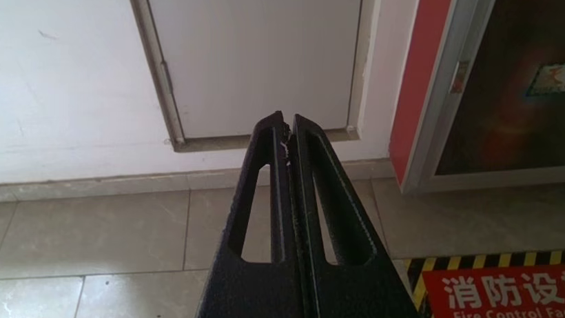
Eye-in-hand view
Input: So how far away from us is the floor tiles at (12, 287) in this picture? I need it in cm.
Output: approx. 130.1 centimeters
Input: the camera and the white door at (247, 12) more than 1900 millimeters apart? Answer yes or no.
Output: no
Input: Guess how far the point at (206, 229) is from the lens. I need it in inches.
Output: approx. 55.7 inches
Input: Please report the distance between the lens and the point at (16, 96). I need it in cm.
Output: approx. 118.0 centimeters
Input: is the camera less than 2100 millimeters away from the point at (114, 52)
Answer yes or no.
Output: yes
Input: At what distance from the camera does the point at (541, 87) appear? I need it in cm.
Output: approx. 104.8 centimeters
